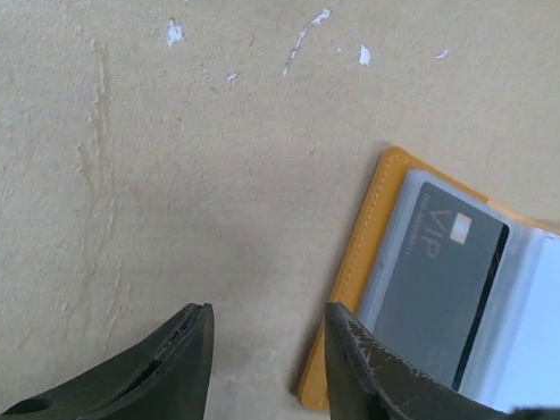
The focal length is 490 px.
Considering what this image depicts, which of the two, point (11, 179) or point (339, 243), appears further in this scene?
point (339, 243)

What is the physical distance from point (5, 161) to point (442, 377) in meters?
0.172

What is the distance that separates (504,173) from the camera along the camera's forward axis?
214mm

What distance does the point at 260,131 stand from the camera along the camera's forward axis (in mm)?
172

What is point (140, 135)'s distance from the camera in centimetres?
15.8

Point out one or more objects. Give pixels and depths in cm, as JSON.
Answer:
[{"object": "card holder", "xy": [368, 253], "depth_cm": 18.3}]

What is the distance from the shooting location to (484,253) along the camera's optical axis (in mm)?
194

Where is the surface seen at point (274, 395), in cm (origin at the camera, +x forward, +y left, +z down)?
(17.7, 0.2, 6.9)

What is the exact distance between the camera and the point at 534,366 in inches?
7.56

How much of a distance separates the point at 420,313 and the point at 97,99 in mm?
136

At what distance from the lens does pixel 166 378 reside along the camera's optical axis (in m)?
0.087

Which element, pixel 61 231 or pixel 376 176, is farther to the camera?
pixel 376 176

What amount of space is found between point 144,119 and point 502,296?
153 mm

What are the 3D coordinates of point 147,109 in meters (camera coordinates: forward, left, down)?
(0.159, 0.042, -0.032)

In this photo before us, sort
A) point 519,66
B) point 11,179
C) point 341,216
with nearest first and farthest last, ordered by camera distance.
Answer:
point 11,179 → point 341,216 → point 519,66

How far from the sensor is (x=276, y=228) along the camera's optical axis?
0.176 metres

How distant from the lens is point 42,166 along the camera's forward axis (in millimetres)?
148
